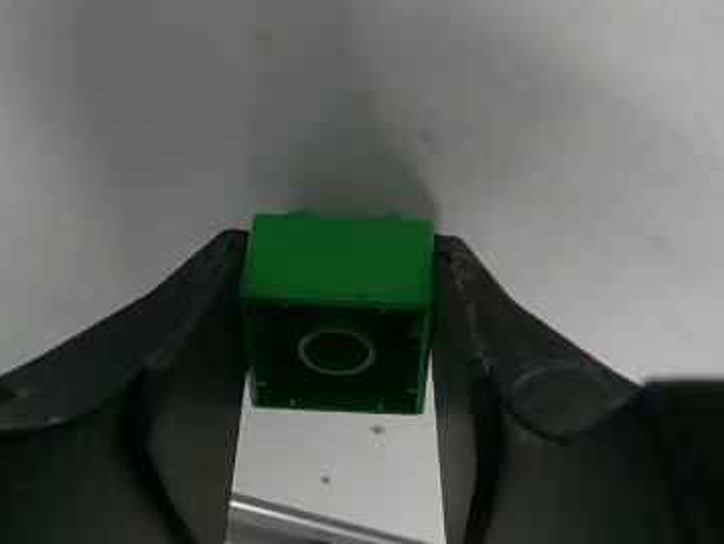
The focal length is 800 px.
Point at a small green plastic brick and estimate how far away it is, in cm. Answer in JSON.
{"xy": [337, 291], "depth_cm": 12.8}
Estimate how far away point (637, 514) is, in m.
0.043
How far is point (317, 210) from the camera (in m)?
0.155
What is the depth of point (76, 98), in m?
0.139
